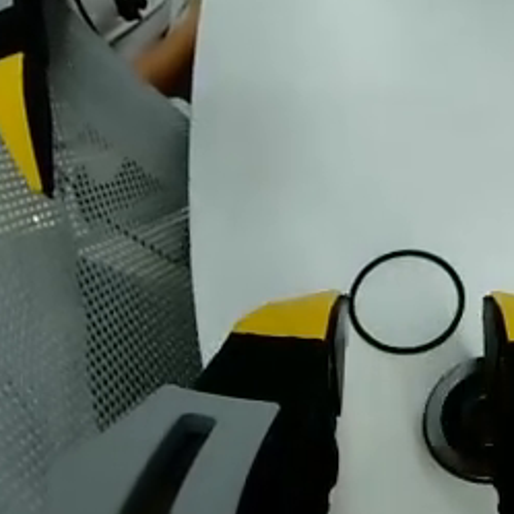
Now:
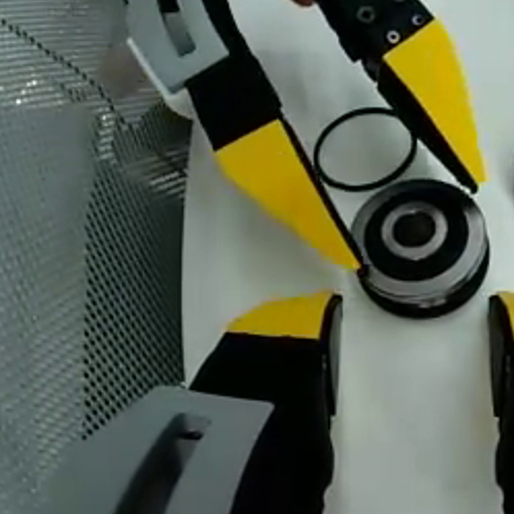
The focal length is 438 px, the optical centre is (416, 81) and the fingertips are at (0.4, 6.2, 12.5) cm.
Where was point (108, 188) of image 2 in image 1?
[100, 284]
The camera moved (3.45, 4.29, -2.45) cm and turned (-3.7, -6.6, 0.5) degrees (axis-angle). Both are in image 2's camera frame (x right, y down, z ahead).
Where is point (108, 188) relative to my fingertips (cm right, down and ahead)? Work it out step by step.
Same point in image 1: (100, 284)
Lens distortion: too large to triangulate
Depth by eye ≈ 16.9 cm
Right of the camera ≈ -14.9 cm
Down from the camera ≈ 5.2 cm
From the fingertips = (right, down, depth) − fingertips = (-14.9, 5.2, 16.9) − (0.4, 6.2, 12.5) = (-15.3, -1.0, 4.4) cm
If I closed now, would that point be between the fingertips? no
